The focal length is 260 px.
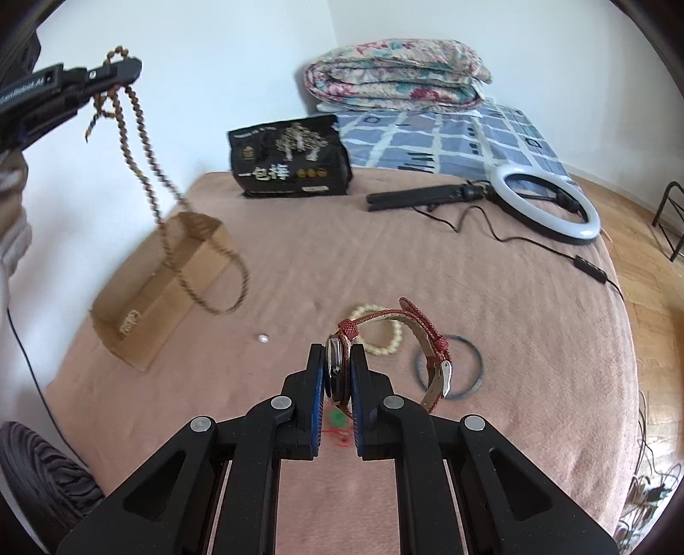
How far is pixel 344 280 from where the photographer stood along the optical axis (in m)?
0.332

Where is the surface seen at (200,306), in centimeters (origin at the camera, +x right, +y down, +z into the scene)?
(-19.8, 3.2, 34.5)

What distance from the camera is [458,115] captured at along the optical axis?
2.530 ft

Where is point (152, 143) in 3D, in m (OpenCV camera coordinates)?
(-0.462, -0.355, 0.469)

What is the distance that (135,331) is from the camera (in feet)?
0.848

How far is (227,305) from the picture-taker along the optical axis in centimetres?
33.8

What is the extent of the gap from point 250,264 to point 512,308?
14.29 inches

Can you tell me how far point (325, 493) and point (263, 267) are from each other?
0.987 ft

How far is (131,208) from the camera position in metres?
0.474

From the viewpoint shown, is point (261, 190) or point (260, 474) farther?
point (261, 190)

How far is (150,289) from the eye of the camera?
0.386 metres

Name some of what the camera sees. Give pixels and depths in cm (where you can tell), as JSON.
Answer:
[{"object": "cream bead bracelet", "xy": [391, 337]}, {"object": "cardboard box", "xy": [162, 290]}, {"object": "folded quilt", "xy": [393, 73], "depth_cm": 74.3}, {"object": "red-strapped watch", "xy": [427, 337], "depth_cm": 11.8}, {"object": "small white pearl", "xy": [261, 338], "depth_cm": 29.2}, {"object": "necklace", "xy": [145, 179]}]

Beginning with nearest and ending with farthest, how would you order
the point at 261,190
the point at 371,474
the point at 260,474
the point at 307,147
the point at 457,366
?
the point at 260,474 < the point at 371,474 < the point at 457,366 < the point at 307,147 < the point at 261,190

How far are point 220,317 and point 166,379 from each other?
0.116 metres

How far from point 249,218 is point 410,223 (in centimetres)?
29.0

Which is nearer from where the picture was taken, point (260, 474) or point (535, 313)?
point (260, 474)

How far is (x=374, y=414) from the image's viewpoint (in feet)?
0.233

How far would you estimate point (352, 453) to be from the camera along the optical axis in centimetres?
20.0
